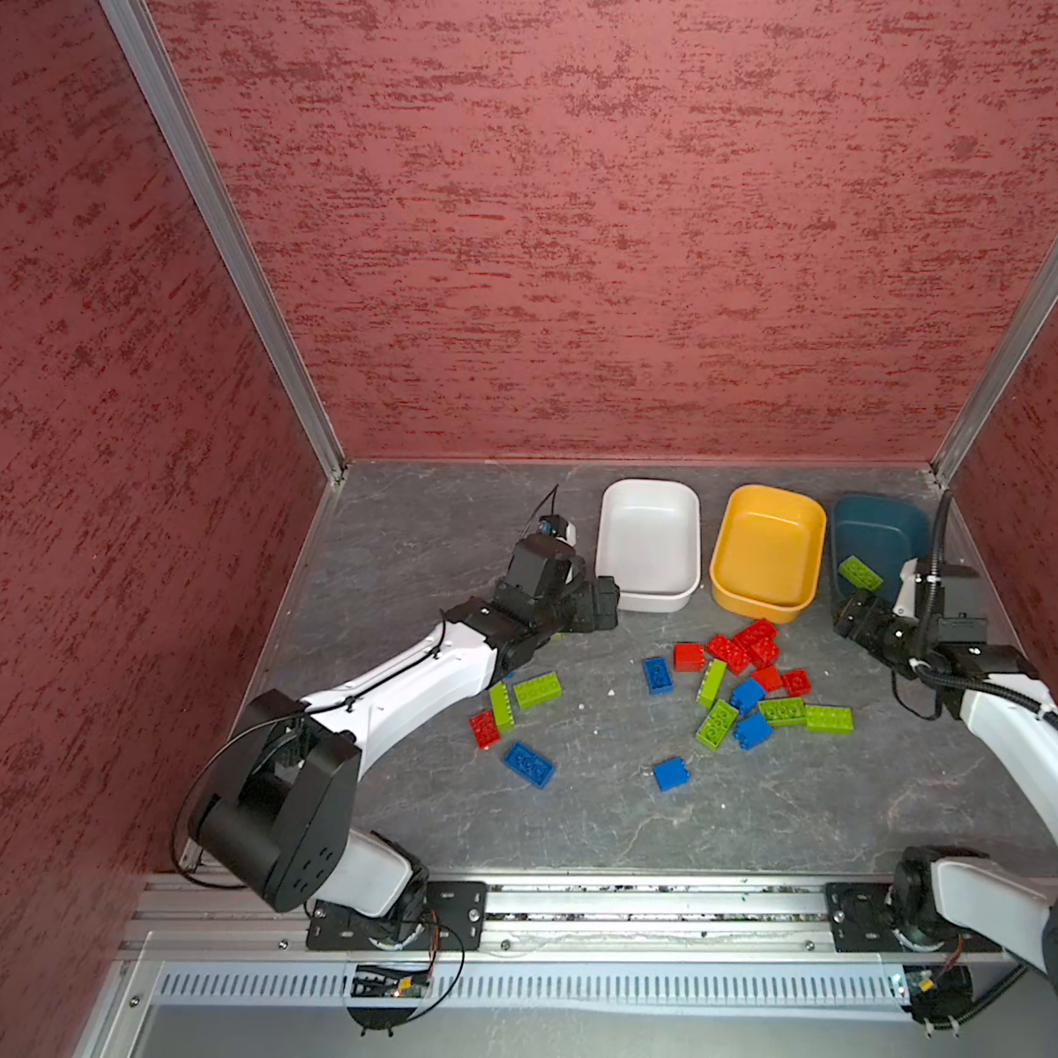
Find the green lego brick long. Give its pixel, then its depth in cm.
(530, 694), 92.3 cm
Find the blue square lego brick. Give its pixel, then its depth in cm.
(671, 773), 87.0 cm
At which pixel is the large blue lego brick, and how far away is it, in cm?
(530, 766), 85.9 cm
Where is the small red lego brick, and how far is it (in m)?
(483, 726), 0.891 m
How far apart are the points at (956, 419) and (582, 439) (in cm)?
70.2
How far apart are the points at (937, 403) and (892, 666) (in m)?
0.602
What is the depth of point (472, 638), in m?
0.606
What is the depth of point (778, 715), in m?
0.907
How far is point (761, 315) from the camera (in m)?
1.017
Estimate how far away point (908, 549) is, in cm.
111.9
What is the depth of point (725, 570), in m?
1.067
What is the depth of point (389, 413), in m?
1.189
